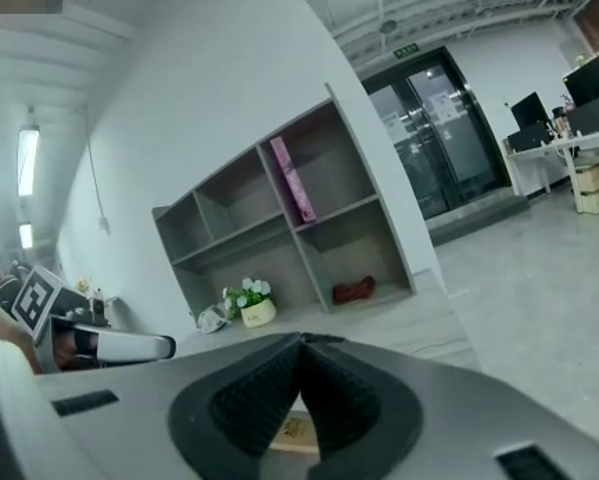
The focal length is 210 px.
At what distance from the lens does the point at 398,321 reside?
436 millimetres

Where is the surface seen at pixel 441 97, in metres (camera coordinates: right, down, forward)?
(2.138, -2.100, 2.362)

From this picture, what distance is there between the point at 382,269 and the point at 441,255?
2.399 metres

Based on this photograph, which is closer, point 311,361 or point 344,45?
point 311,361

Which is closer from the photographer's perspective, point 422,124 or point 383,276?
point 383,276

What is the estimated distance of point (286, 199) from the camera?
60.7 centimetres

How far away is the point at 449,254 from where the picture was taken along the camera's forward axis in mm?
2355

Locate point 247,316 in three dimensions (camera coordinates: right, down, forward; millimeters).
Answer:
(-190, 284, 737)

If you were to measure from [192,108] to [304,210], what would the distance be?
2.533 ft

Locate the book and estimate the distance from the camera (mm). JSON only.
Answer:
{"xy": [291, 179], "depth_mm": 524}

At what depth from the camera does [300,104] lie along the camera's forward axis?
24.72 inches

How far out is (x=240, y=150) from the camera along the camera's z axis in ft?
2.453

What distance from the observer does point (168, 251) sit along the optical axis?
0.849 m

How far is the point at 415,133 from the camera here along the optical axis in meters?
2.707

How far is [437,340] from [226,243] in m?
0.722

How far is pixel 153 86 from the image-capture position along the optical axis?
865mm

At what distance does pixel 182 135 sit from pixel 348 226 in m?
0.863

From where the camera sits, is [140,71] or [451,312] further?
[140,71]
